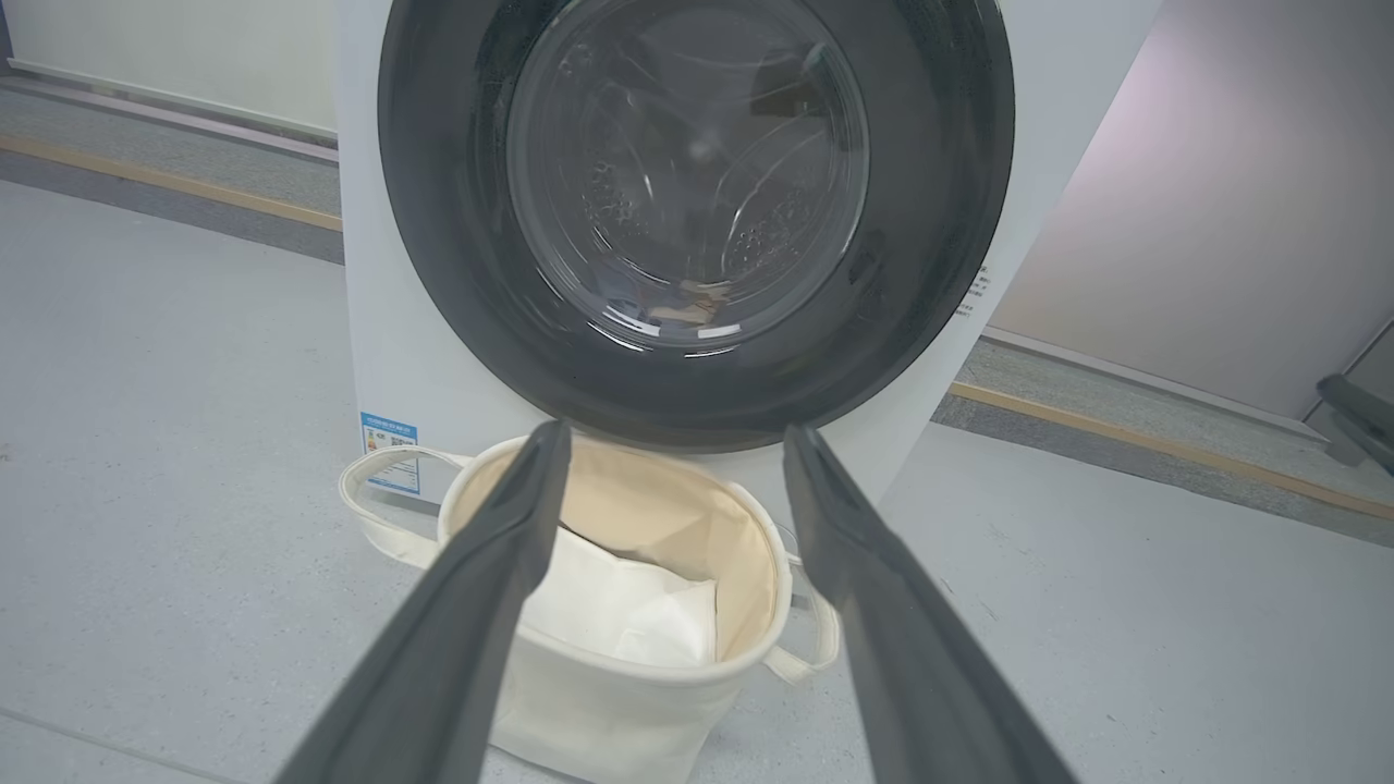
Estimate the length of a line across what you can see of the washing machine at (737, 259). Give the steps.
Physical span ≈ 61.2 cm
Endpoints: (346, 259), (1020, 259)
Apparent span = 1020 - 346 = 674 px
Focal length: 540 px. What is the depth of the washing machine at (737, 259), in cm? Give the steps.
Depth = focal length · physical span / apparent span = 540 · 61.2 / 674 = 49.0 cm
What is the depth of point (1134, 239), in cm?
132.0
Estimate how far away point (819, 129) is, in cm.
41.5
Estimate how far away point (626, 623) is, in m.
0.546
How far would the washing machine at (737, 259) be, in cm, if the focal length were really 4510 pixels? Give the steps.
Depth = focal length · physical span / apparent span = 4510 · 61.2 / 674 = 409.5 cm
